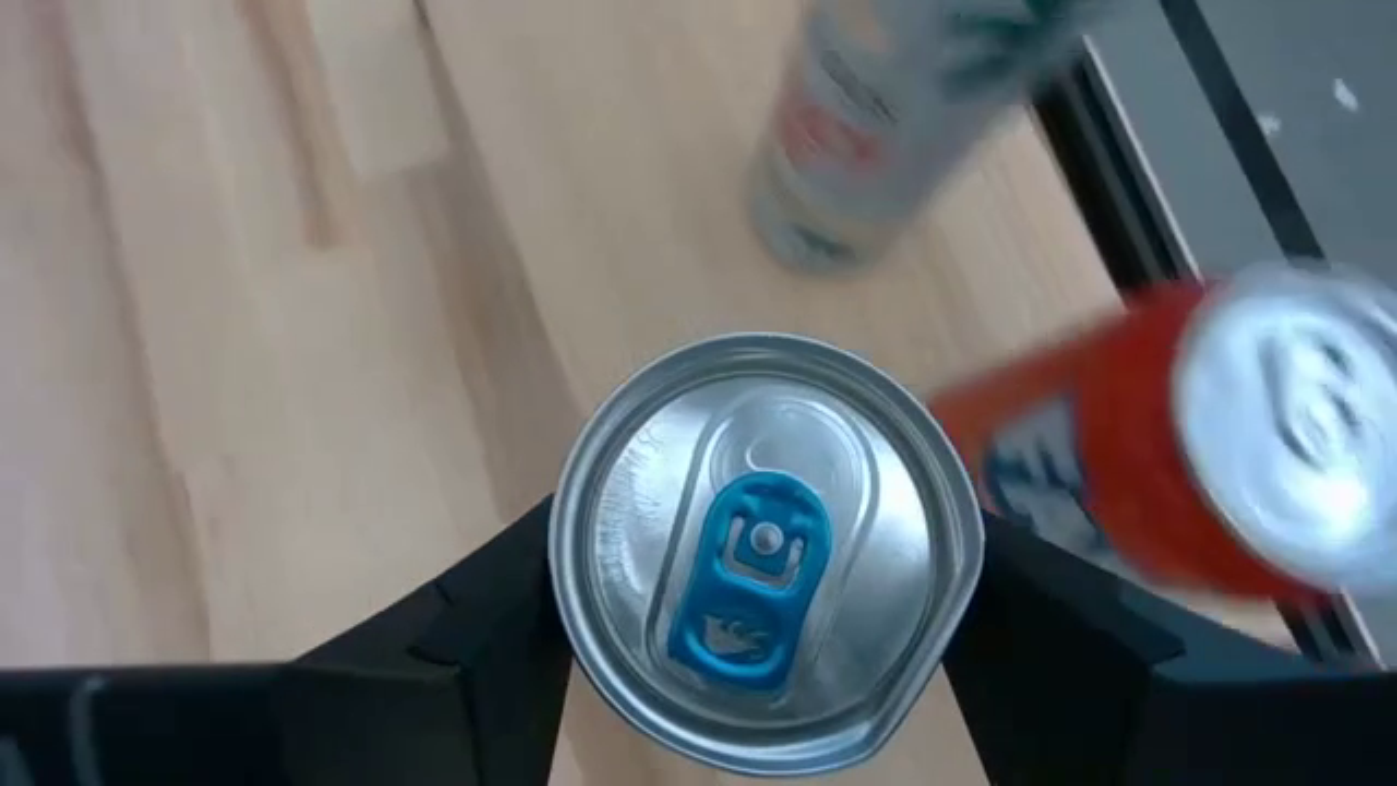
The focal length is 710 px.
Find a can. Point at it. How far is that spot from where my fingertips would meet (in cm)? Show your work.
Where the fingertips would meet: pixel (763, 517), depth ≈ 10.9 cm
Can: pixel (769, 531), depth ≈ 8.7 cm
Forward = object depth − fingertip depth = 8.7 − 10.9 = -2.2 cm
Right of the fingertips ≈ -0.1 cm
Down from the fingertips ≈ -0.2 cm
Distance = √(forward² + right² + down²) = √((-2.2)² + (-0.1)² + (-0.2)²) = 2.2 cm
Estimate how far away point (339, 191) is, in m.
0.287
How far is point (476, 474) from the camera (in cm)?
27.1
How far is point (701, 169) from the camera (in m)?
0.250
